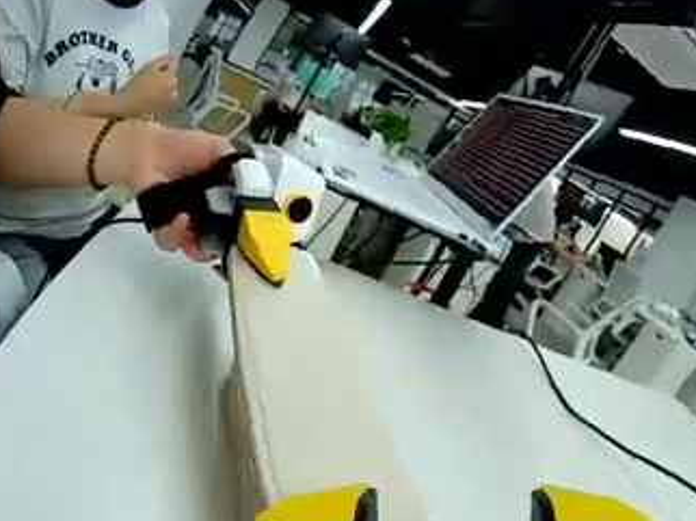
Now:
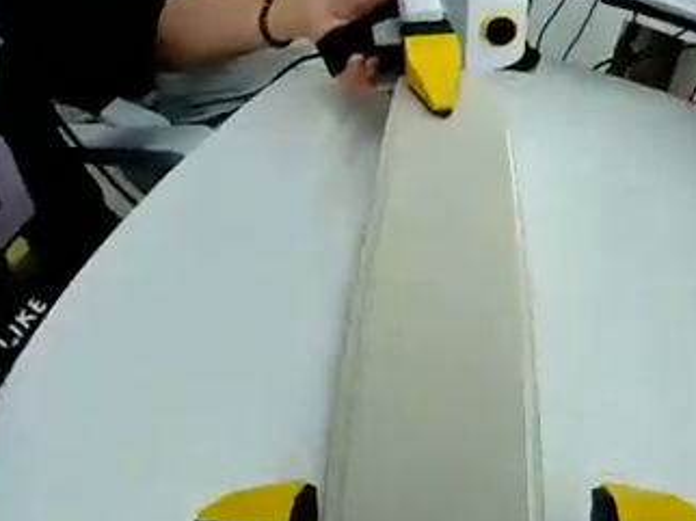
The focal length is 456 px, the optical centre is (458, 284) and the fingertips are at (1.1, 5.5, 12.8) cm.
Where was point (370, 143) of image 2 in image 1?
[191, 305]
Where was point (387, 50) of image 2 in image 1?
[219, 217]
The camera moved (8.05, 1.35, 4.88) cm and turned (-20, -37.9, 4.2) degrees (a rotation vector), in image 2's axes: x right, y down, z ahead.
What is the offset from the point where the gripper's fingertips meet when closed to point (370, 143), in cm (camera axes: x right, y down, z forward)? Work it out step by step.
Match in image 1: (191, 305)
Lens distortion: too large to triangulate
Depth ≈ 27.5 cm
Right of the camera ≈ -5.6 cm
Down from the camera ≈ -8.9 cm
Offset = (right, down, depth) - fingertips = (-5.6, -8.9, 27.5) - (1.1, 5.5, 12.8) = (-6.7, -14.4, 14.7) cm
If I closed now, would that point be between the fingertips? no
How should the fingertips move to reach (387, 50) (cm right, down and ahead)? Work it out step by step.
Match in image 1: (219, 217)
Lens distortion: too large to triangulate
Depth ≈ 25.7 cm
Right of the camera ≈ -4.4 cm
Down from the camera ≈ -14.7 cm
Offset = (right, down, depth) - fingertips = (-4.4, -14.7, 25.7) - (1.1, 5.5, 12.8) = (-5.5, -20.2, 12.9) cm
If I closed now, would that point be between the fingertips? no
